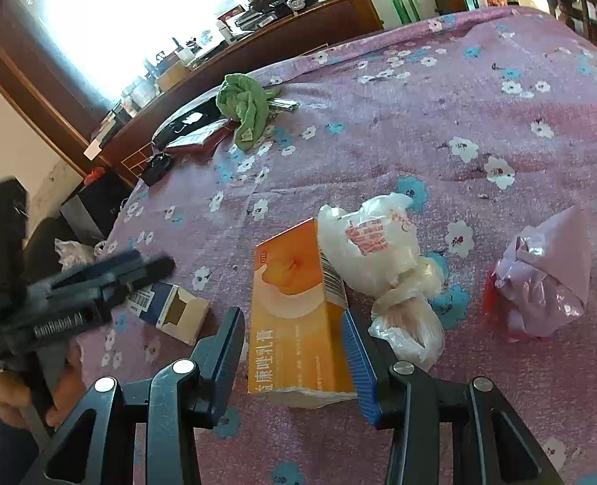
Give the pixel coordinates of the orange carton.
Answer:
[296,306]

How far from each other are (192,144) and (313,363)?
0.375m

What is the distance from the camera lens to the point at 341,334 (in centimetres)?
11.2

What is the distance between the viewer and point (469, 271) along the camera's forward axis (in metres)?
0.127

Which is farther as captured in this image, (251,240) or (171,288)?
(251,240)

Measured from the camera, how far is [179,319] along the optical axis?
175 millimetres

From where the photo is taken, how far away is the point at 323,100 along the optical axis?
0.305 m

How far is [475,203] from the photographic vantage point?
0.145m

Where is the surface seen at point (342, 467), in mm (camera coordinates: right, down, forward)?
(22, 110, 99)

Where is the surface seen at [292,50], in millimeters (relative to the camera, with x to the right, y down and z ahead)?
(-11, -479, 564)

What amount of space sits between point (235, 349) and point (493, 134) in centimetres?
22.7

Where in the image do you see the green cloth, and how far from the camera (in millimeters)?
[245,107], 328 millimeters

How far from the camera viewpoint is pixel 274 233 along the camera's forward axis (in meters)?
0.214

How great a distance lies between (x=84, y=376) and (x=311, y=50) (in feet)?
2.581

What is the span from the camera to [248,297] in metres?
0.189

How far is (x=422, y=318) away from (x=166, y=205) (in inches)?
13.80

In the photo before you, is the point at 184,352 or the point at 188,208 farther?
the point at 188,208

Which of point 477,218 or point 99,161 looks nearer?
point 477,218

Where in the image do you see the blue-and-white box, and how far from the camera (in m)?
[171, 310], 0.172 m

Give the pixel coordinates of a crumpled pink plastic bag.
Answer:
(543, 279)

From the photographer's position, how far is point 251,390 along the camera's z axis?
11.6cm

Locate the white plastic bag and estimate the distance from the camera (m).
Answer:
(377, 248), 0.121 m
